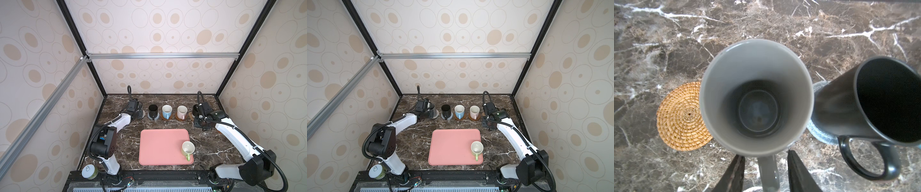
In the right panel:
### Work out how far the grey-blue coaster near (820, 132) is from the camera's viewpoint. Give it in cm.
18.5 cm

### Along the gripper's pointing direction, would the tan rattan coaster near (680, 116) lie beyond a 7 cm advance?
Yes

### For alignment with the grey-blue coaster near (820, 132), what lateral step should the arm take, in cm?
9.5 cm right

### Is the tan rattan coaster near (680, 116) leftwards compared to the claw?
Yes

